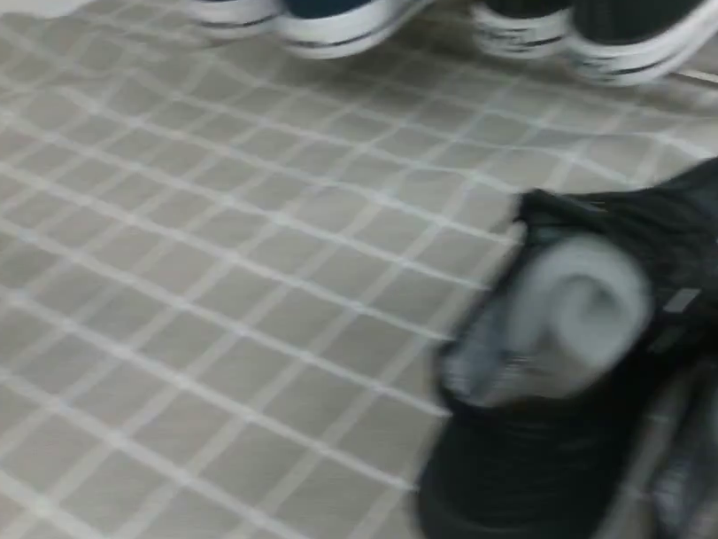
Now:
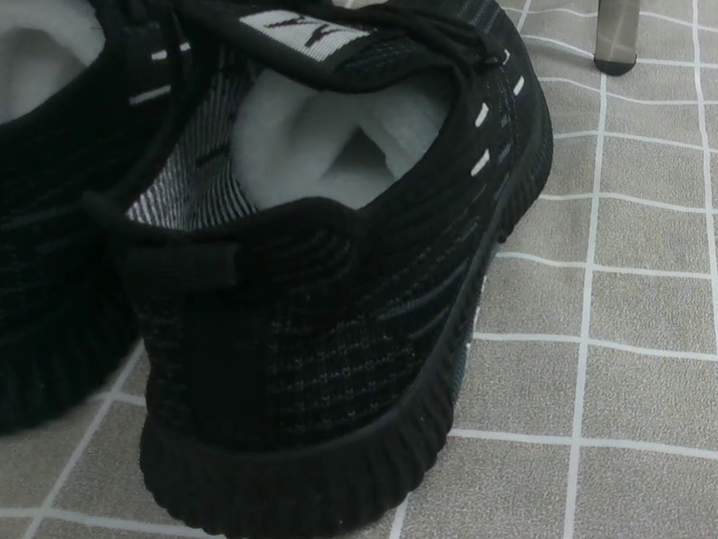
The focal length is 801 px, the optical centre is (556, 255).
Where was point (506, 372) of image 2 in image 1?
out of view
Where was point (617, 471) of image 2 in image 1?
out of view
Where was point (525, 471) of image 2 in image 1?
out of view
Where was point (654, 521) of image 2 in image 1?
out of view
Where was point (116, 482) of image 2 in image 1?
out of view
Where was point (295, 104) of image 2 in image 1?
out of view
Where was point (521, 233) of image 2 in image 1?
out of view
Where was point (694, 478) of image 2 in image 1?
out of view
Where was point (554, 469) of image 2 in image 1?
out of view
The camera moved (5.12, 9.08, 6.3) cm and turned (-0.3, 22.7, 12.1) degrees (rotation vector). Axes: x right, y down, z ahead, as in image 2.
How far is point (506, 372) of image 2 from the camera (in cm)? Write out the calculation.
In image 1: out of view, so can't triangulate
Depth ≈ 27.3 cm
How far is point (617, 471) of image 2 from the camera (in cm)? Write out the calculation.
In image 1: out of view, so can't triangulate
Depth ≈ 24.7 cm
